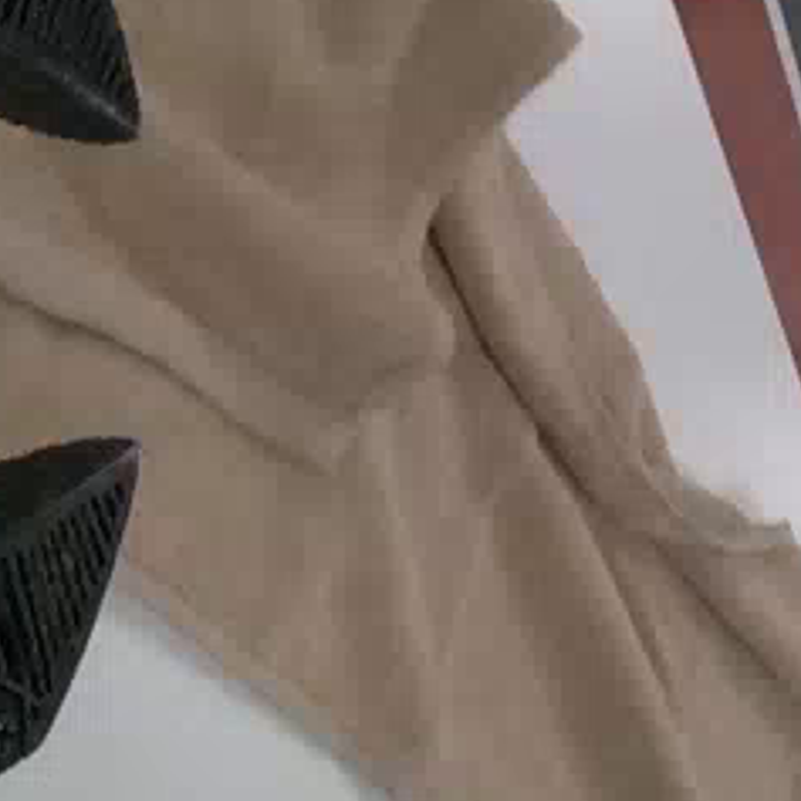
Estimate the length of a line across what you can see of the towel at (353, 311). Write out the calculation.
True size ≈ 21.1 cm
Edges: (145, 601), (562, 22)
Size in pixels = √((562 − 145)² + (601 − 22)²) = 714 px
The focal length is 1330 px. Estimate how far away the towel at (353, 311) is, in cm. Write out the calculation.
Distance = focal length × true size ÷ size in pixels = 1330 × 21.1 ÷ 714 = 39.3 cm
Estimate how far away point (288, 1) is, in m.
0.367
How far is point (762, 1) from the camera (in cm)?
331.3
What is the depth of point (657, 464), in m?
0.560
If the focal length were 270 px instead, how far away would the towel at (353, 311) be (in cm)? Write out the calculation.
Distance = focal length × true size ÷ size in pixels = 270 × 21.1 ÷ 714 = 8.0 cm
